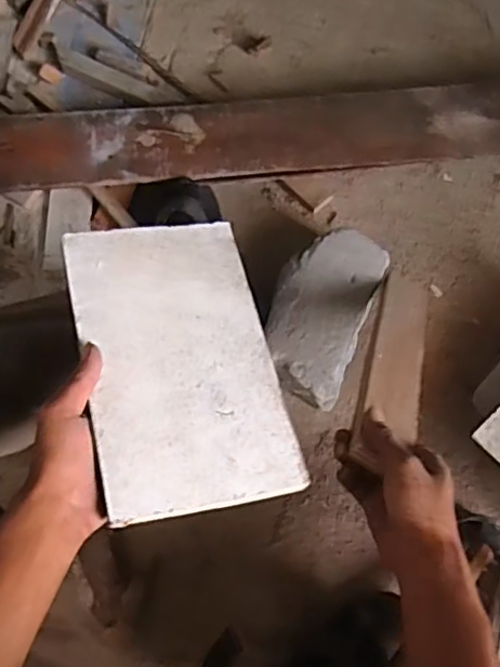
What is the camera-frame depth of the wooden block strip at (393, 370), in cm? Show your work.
Edge pixels: (396, 273), (370, 467)
Real span across the line of sight: about 19.9 cm
Span in the image = sqrt((396 - 370)^2 + (467 - 273)^2) = 196 px
Focal length: about 640 px
Depth = focal length * real span / span in the image = 640 * 19.9 / 196 = 65.0 cm
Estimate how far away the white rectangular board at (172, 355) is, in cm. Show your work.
Edge pixels: (153, 227), (207, 512)
Real span across the line of sight: about 23.2 cm
Span in the image = sqrt((207 - 153)^2 + (512 - 227)^2) = 290 px
Depth = focal length * real span / span in the image = 640 * 23.2 / 290 = 51.2 cm
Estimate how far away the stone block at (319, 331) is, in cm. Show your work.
Edge pixels: (354, 229), (289, 391)
Real span across the line of sight: about 21.8 cm
Span in the image = sqrt((354 - 289)^2 + (391 - 229)^2) = 175 px
Depth = focal length * real span / span in the image = 640 * 21.8 / 175 = 79.7 cm
